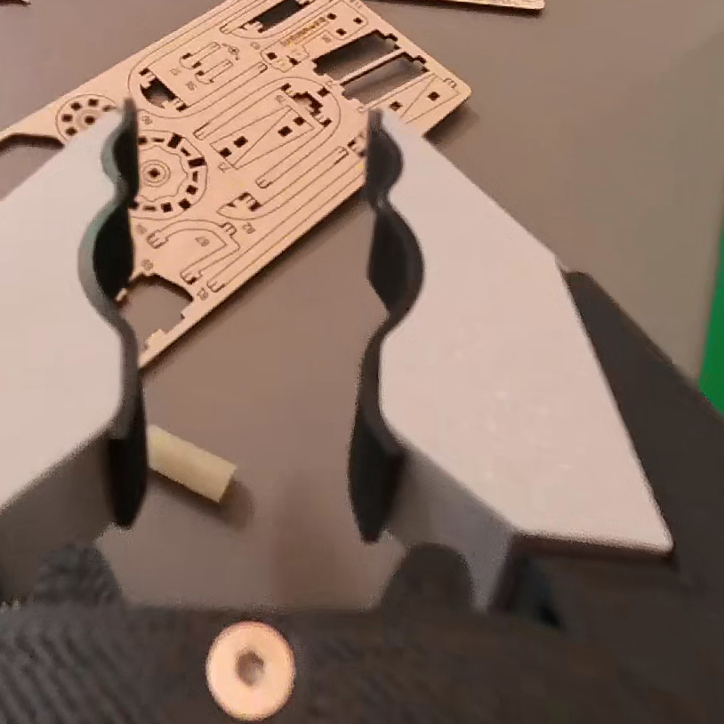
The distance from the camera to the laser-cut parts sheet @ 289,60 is 0.242 meters.
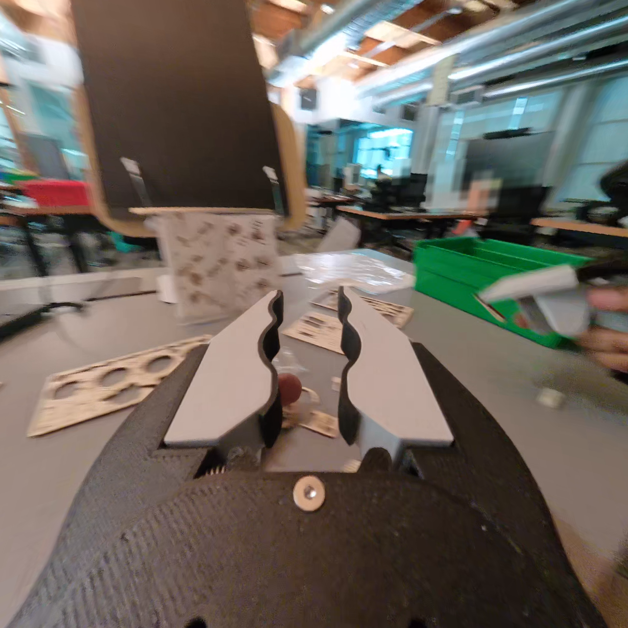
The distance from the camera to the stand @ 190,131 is 0.421 meters.
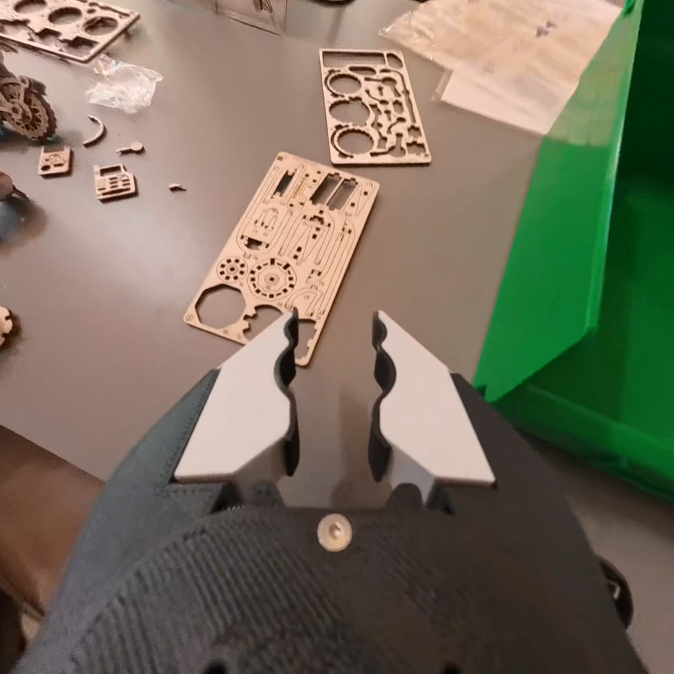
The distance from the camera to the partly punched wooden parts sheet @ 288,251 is 0.211 meters.
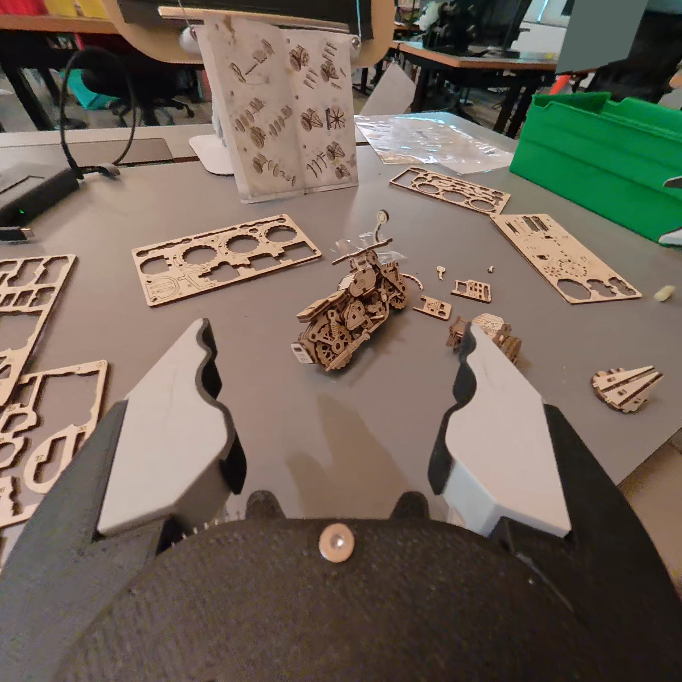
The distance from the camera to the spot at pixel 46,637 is 0.043 meters.
